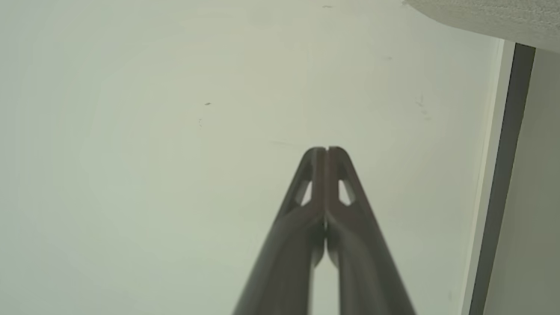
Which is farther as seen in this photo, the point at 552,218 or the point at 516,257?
the point at 516,257

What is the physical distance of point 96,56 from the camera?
2.032ft

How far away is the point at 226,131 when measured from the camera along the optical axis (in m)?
0.681

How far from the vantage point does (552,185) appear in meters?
0.608

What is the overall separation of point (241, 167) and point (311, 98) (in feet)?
0.615

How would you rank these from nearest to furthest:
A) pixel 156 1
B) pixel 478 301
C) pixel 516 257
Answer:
pixel 156 1, pixel 516 257, pixel 478 301

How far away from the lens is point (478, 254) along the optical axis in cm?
81.3

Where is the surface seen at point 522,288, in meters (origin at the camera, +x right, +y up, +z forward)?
(0.528, -0.290, 0.737)

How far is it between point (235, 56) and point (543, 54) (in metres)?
0.531

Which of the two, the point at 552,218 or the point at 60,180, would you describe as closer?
the point at 552,218

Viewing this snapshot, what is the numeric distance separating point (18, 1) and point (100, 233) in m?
0.425

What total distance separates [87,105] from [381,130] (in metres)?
0.509

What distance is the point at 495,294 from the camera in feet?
2.760

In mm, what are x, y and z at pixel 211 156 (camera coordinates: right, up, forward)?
(-125, 2, 703)

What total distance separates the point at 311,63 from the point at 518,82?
38.4cm

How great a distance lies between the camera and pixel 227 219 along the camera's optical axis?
0.767 metres

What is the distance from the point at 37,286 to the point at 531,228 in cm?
102.6

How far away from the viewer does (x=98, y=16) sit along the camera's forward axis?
23.29 inches

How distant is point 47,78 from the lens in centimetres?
63.4

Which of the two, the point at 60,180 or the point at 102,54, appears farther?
the point at 60,180

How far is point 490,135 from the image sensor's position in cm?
67.7

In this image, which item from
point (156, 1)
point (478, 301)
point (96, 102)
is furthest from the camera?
point (478, 301)

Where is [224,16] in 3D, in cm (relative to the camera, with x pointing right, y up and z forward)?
(-8.7, 22.2, 59.2)
